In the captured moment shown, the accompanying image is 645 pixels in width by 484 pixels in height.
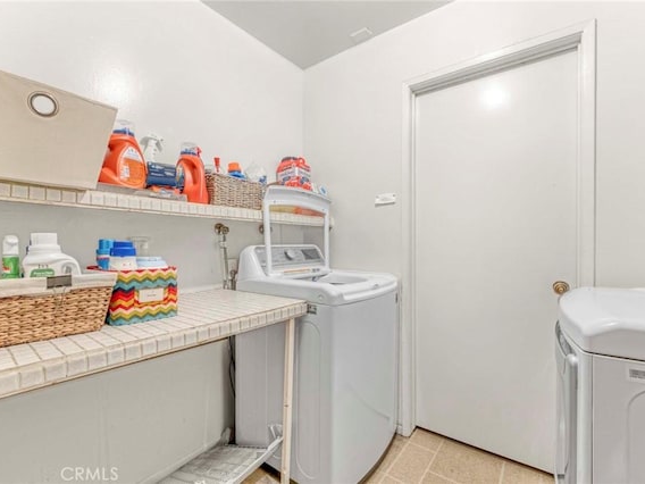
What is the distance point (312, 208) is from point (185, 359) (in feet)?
3.51

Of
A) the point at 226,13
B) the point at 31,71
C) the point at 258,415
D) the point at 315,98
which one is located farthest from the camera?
the point at 315,98

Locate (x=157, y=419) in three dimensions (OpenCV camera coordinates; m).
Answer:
(-0.73, 0.79, 1.36)

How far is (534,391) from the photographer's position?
151cm

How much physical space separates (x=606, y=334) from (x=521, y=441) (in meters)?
1.17

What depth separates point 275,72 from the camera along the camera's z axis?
207 centimetres

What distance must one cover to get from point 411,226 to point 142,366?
61.0 inches

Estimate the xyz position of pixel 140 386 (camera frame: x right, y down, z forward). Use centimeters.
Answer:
(-78, 62, 131)

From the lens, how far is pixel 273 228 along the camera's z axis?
2.05 m

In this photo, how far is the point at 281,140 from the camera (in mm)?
2115

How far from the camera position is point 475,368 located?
1.68m

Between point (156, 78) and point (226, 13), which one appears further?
point (226, 13)

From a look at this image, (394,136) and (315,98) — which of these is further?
(315,98)

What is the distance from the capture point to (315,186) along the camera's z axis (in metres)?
2.05

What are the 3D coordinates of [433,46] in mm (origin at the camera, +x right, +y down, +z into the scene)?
(623, -1102, 1736)

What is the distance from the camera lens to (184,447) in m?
1.45

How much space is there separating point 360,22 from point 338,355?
6.03 ft

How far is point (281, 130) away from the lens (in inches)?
83.2

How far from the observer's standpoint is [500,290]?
1615 mm

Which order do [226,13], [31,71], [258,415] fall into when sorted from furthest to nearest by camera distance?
1. [226,13]
2. [258,415]
3. [31,71]

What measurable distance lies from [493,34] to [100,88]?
185cm

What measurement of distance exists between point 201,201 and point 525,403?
185 centimetres

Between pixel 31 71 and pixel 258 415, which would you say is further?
pixel 258 415
